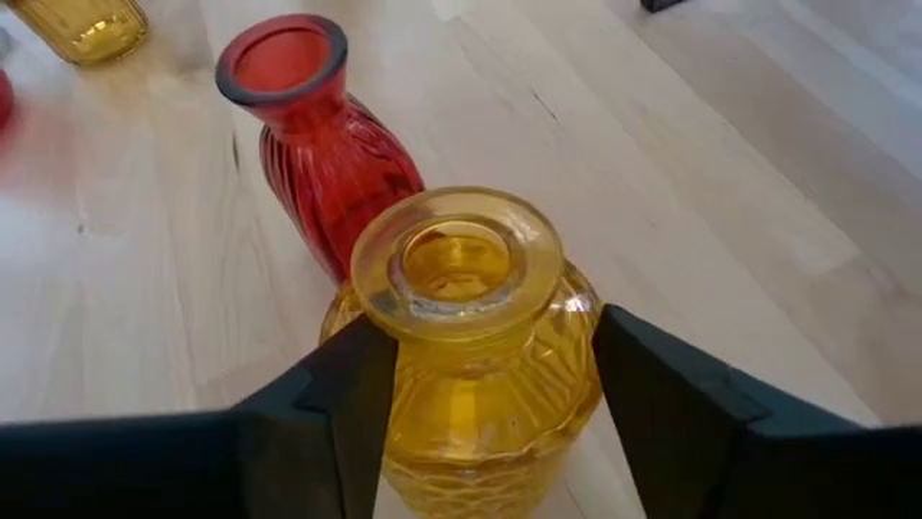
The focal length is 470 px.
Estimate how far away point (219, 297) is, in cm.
21.4
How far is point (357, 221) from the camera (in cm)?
15.7
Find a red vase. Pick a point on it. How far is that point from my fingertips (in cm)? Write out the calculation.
Where the fingertips would meet: pixel (504, 336), depth ≈ 10.9 cm
Red vase: pixel (337, 165), depth ≈ 14.5 cm
Ahead = object depth - fingertip depth = 14.5 - 10.9 = 3.6 cm
Right of the fingertips ≈ -4.8 cm
Down from the fingertips ≈ -4.7 cm
Straight-line distance = √(ahead² + right² + down²) = √(3.6² + (-4.8)² + (-4.7)²) = 7.6 cm
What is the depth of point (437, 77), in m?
0.264
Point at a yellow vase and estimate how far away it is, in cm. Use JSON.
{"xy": [91, 29], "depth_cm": 29.7}
